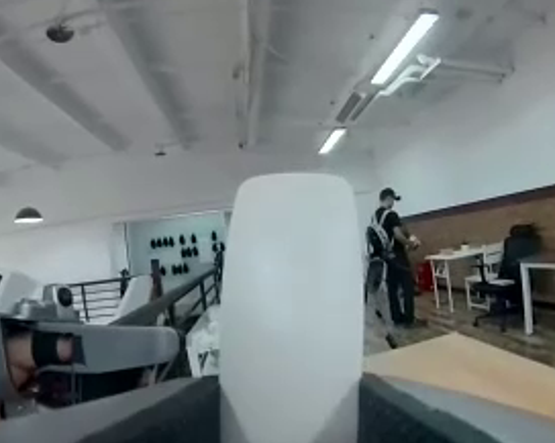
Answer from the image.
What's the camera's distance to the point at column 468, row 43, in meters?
approximately 2.95 meters

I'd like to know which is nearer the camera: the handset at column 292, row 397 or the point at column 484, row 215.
the handset at column 292, row 397

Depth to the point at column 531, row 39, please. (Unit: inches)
approximately 97 inches

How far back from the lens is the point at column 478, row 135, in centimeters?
approximately 358 centimeters

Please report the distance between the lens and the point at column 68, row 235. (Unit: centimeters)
approximately 573 centimeters

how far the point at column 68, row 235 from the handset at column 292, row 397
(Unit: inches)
approximately 280 inches

